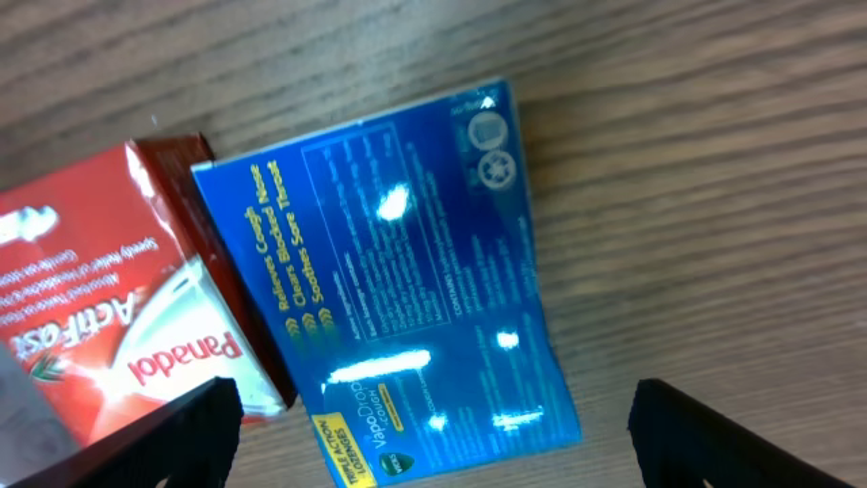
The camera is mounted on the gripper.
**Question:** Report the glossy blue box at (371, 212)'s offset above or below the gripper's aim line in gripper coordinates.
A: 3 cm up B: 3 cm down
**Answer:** A: 3 cm up

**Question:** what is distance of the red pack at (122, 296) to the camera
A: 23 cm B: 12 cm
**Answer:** B: 12 cm

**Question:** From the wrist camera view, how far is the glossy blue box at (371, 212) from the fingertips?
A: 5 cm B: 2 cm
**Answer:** A: 5 cm

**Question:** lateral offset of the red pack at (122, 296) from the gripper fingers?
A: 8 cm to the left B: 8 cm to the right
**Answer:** A: 8 cm to the left

